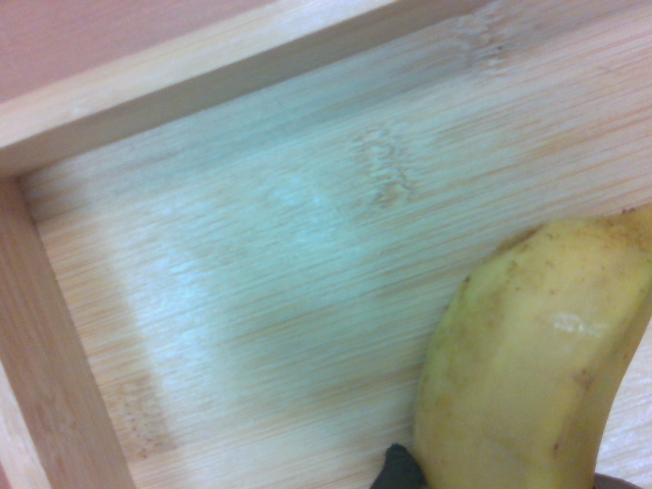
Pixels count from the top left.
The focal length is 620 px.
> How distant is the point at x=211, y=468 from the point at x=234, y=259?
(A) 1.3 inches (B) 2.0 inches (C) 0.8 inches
(B)
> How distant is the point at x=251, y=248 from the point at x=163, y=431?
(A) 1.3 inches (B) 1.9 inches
(B)
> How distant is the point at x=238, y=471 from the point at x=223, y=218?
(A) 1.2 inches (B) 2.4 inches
(B)
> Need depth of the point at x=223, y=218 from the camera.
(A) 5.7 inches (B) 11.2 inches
(A)
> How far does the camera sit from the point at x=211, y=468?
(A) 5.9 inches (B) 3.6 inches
(A)
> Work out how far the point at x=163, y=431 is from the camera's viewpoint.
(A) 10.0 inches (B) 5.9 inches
(B)
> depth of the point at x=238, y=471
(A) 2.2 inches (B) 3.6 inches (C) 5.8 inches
(C)
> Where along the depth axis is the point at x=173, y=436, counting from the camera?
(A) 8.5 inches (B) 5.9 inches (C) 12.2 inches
(B)
